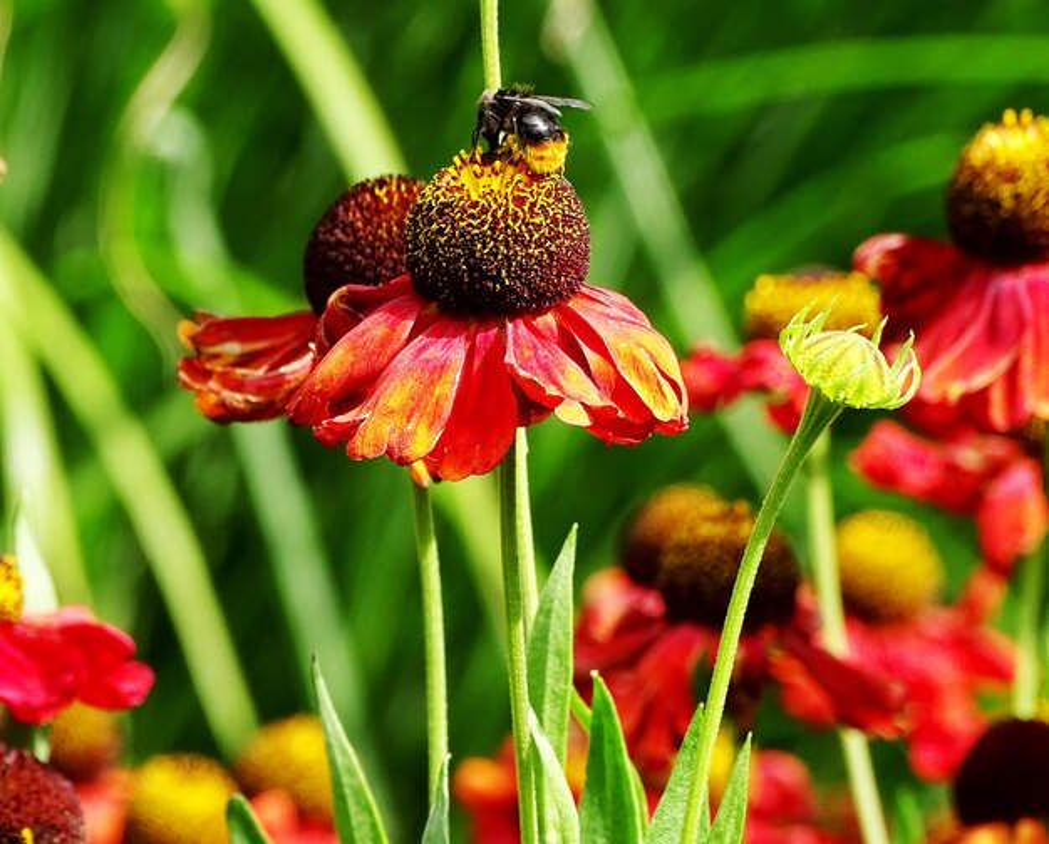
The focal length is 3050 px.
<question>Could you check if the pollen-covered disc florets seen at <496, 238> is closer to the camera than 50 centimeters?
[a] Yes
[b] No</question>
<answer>a</answer>
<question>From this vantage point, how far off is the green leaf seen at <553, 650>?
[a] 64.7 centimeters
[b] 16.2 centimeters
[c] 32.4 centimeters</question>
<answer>c</answer>
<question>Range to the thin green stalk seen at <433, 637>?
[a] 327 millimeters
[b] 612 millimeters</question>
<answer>a</answer>
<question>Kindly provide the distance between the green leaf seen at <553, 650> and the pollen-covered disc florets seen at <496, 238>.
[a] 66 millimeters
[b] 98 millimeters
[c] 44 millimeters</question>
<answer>c</answer>
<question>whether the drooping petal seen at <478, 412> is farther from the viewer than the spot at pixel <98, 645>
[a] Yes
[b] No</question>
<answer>b</answer>
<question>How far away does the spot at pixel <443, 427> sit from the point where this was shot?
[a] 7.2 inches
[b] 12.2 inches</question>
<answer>b</answer>
